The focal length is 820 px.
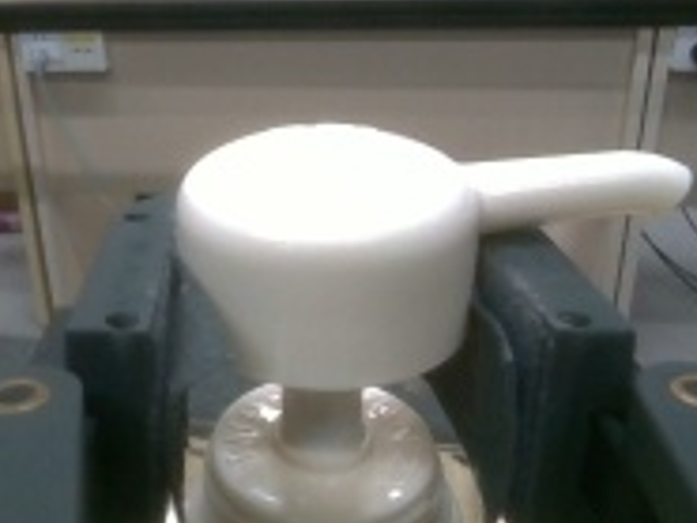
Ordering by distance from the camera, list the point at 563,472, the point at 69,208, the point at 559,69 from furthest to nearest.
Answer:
the point at 69,208 → the point at 559,69 → the point at 563,472

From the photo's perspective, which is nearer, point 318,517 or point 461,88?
point 318,517

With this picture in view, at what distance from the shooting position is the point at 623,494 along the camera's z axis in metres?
0.08

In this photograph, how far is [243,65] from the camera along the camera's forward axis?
1522 millimetres

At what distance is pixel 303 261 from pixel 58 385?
0.03 m

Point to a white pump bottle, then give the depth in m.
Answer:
(318, 502), 0.091 m

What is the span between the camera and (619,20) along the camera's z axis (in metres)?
1.03

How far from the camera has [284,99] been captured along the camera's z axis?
154.5cm

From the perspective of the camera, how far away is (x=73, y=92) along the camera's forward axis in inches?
61.78

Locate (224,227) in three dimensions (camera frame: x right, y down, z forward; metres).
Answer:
(-0.013, -0.003, 0.081)

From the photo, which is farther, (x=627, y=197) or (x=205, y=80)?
(x=205, y=80)

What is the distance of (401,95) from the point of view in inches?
60.10

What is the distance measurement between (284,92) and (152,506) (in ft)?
4.94

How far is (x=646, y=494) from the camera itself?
7.3 centimetres

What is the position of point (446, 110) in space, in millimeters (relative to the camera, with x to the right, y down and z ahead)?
(176, -280, 1533)

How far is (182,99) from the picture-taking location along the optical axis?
1.56m

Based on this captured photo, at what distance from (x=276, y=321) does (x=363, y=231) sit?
0.01 meters
